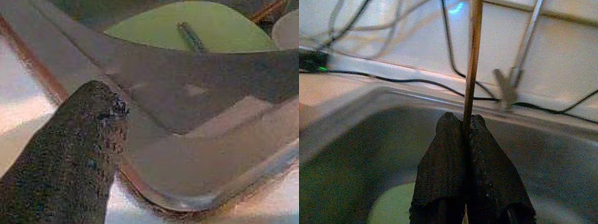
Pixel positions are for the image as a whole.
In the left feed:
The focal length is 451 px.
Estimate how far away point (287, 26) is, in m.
0.481
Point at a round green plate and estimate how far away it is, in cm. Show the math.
Location: (197, 26)
Endpoints: (117, 23), (262, 29)
Size in pixels = sqrt((262 - 117)^2 + (29 - 23)^2) = 145 px
True size: about 16.9 cm
Depth = focal length * true size / size in pixels = 451 * 16.9 / 145 = 52.6 cm
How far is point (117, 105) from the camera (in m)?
0.100
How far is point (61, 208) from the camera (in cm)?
6.5
